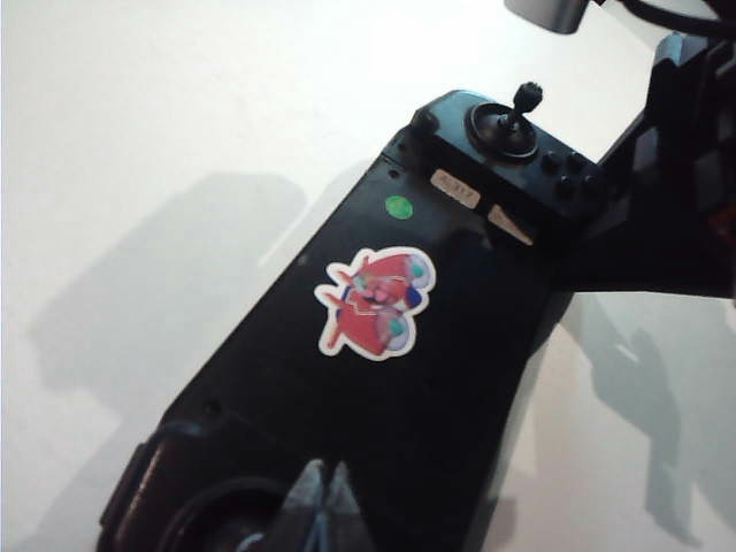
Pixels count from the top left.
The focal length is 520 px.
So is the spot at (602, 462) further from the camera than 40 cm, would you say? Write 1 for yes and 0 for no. 0
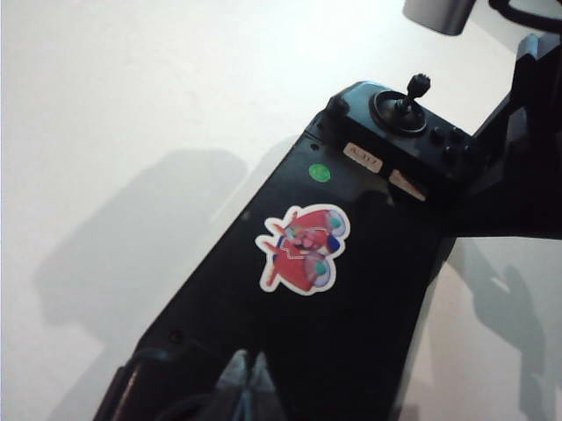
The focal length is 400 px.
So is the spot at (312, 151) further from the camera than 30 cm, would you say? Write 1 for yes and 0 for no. 0
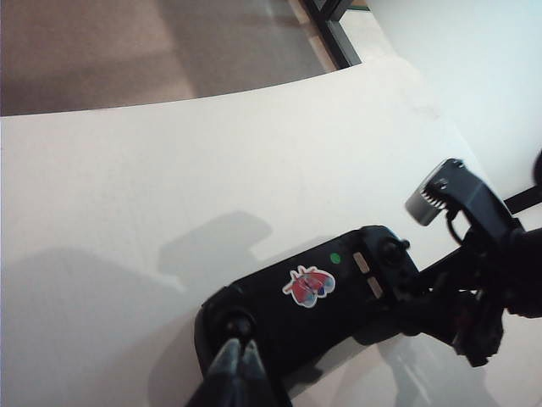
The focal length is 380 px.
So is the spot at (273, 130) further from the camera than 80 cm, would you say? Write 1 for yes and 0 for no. 0
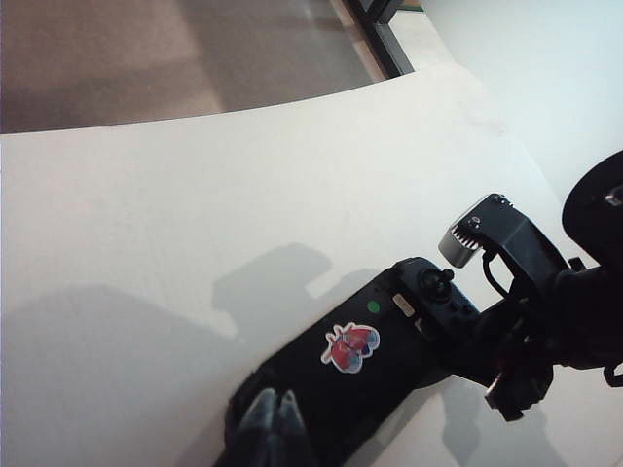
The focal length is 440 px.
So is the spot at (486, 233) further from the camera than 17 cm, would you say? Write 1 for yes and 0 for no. 1
